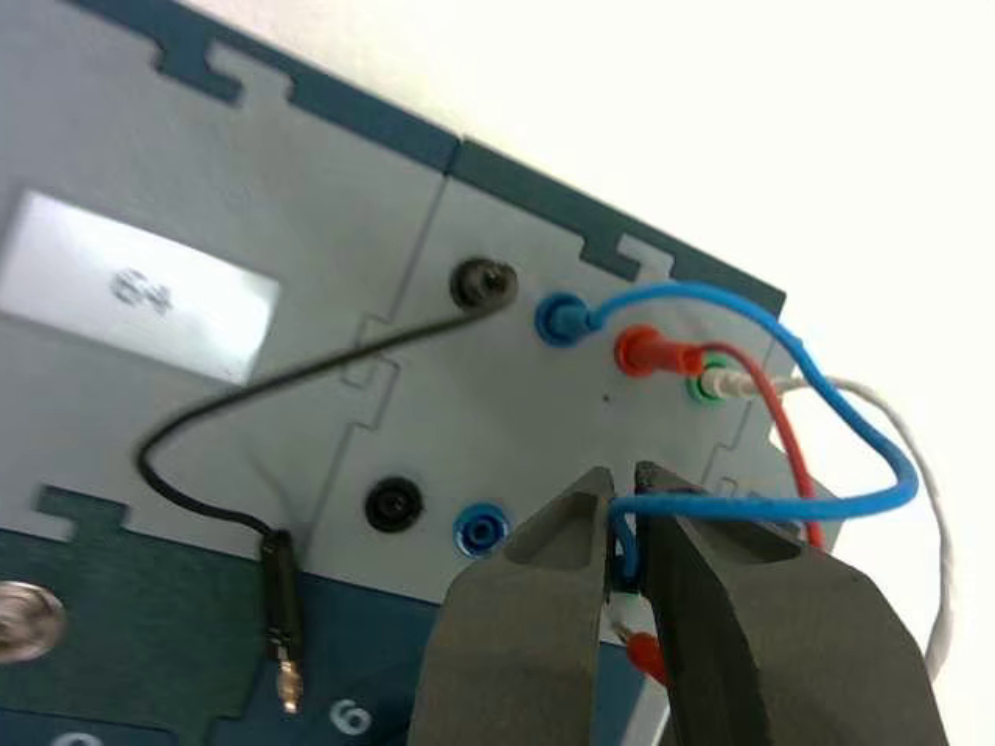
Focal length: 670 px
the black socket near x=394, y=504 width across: 1.3 cm
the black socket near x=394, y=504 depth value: 16.1 cm
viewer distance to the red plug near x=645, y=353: 17.0 cm
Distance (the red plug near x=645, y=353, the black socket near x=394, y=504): 7.3 cm
